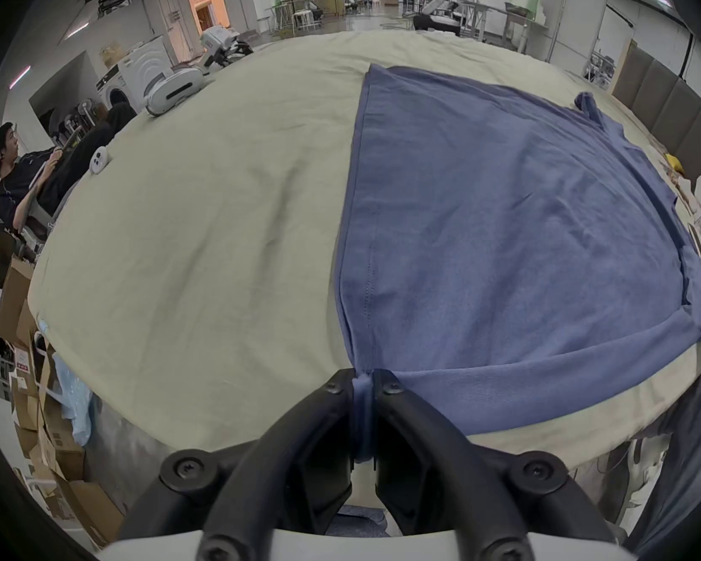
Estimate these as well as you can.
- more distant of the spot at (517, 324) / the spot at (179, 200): the spot at (179, 200)
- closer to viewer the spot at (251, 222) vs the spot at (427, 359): the spot at (427, 359)
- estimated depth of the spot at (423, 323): 14 cm
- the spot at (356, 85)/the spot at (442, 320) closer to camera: the spot at (442, 320)
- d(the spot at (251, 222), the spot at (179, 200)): 11 cm
